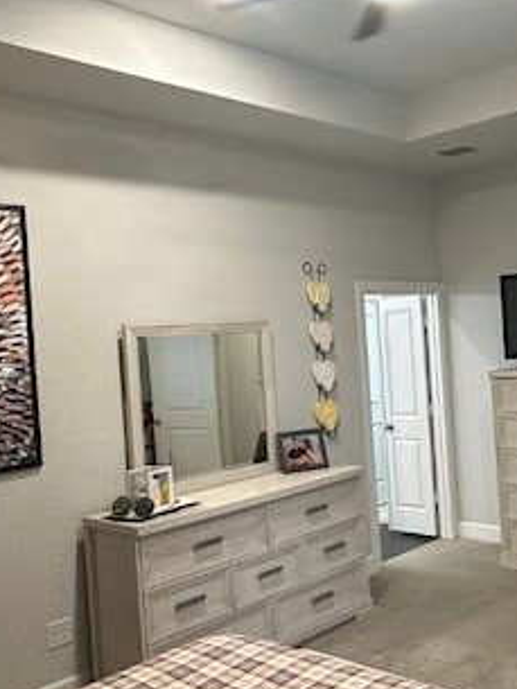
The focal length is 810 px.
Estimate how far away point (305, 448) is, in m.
4.60
